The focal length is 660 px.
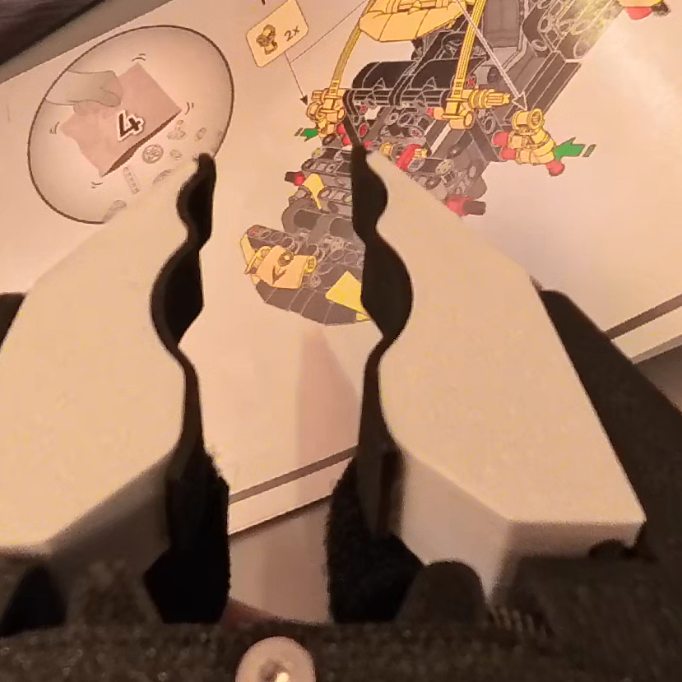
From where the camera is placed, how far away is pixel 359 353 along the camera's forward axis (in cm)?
18.9

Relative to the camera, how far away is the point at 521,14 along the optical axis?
168 mm

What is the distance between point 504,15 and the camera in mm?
171

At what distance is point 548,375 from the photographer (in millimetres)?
85

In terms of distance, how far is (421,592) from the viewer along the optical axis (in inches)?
2.58

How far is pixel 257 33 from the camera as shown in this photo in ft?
0.725

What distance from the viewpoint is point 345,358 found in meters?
0.190

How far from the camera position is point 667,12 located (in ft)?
0.500

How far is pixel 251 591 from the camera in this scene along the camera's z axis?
0.185 m
